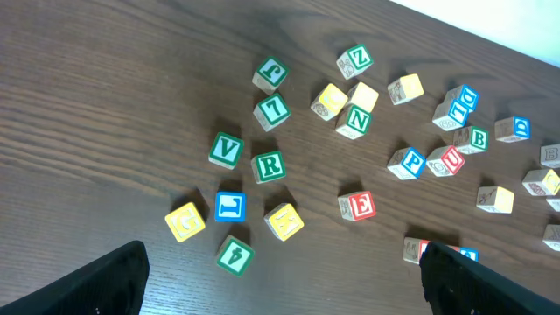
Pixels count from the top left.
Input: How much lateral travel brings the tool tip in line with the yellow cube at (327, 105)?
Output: The lateral shift required before the jaws line up with the yellow cube at (327, 105) is 5.5 cm right.
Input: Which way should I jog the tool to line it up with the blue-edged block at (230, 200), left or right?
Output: From the hand's current position, the blue-edged block at (230, 200) is to the left.
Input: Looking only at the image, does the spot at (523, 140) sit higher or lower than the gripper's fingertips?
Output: In the image, the spot at (523, 140) appears higher than the gripper's fingertips.
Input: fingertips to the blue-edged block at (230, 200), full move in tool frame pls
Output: In the gripper's own frame, the offset from the fingertips to the blue-edged block at (230, 200) is 5.3 cm left, 9.9 cm down and 17.6 cm forward.
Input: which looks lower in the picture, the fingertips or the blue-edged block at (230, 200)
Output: The fingertips are lower in the picture.
